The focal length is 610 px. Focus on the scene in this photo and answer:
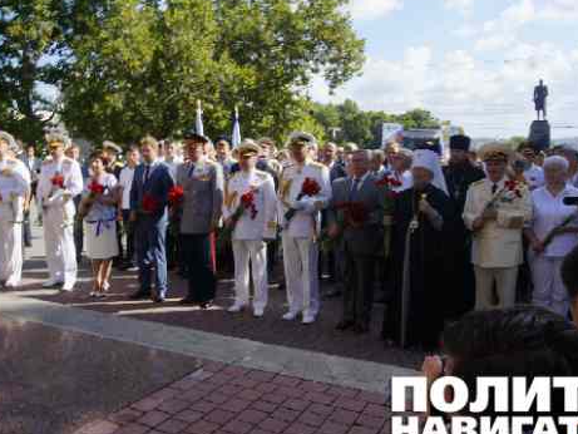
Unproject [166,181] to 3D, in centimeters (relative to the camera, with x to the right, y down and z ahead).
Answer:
(-156, -45, 764)

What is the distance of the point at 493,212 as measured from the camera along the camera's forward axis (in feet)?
19.6

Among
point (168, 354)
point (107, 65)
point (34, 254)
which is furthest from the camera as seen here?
point (107, 65)

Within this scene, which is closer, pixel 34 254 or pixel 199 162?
pixel 199 162

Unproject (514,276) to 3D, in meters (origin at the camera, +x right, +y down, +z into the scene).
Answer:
(2.14, 0.56, 6.03)

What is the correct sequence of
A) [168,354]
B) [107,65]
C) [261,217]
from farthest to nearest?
[107,65]
[261,217]
[168,354]

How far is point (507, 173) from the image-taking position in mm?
6175

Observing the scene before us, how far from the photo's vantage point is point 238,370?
5.18m

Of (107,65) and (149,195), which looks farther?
(107,65)

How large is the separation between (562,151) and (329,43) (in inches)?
783

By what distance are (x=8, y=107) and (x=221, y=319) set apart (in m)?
31.0

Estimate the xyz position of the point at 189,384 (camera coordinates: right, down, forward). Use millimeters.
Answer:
(-787, 1322, 4831)

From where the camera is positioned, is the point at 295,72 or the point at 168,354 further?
the point at 295,72

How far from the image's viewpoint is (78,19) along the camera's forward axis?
31680 millimetres

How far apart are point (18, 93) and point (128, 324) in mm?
31129

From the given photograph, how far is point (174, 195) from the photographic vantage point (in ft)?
24.8

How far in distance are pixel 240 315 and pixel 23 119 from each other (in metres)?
30.2

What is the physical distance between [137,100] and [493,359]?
2487cm

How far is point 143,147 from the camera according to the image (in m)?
7.65

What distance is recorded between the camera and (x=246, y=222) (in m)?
7.17

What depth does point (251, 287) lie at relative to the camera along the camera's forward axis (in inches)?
351

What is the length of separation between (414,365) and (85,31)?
3100 centimetres

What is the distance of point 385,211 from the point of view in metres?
6.44
